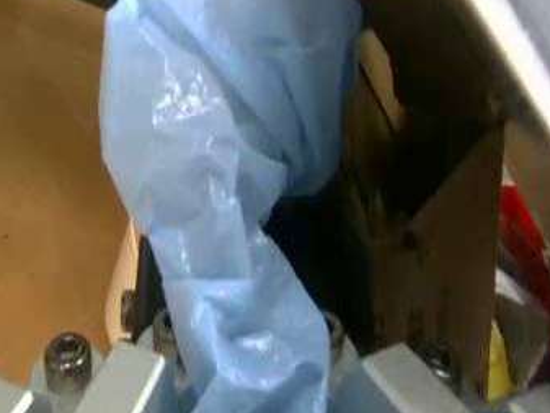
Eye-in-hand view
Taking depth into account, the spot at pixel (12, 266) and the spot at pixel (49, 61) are 0.428 meters apart.
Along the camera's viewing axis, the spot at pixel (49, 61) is 1.160 meters out.
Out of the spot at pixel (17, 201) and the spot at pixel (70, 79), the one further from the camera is the spot at pixel (70, 79).
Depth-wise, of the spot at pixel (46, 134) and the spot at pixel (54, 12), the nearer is the spot at pixel (46, 134).
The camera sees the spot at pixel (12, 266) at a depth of 0.904 meters.
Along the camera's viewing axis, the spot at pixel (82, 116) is 1.141 meters out.
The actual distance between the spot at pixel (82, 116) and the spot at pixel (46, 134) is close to 0.097 meters.
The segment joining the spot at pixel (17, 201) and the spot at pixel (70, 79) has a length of 0.302 meters.
